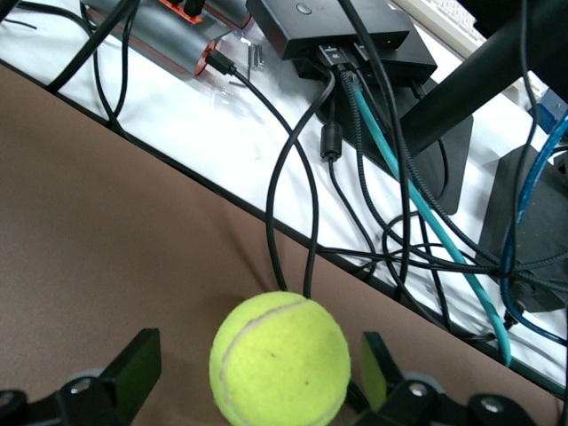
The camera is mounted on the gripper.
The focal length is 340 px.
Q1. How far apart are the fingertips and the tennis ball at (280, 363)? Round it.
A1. Approximately 0.03 m.

